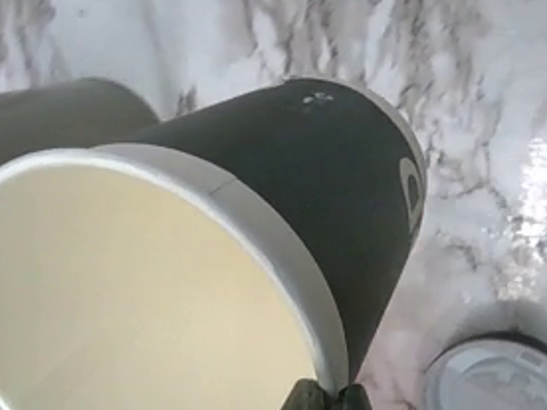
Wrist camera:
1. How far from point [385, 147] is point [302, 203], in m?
0.056 metres.
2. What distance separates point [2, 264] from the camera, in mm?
169 millimetres.
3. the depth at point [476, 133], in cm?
38.6 centimetres.
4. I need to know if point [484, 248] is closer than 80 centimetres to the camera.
Yes.
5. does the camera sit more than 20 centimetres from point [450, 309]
Yes.
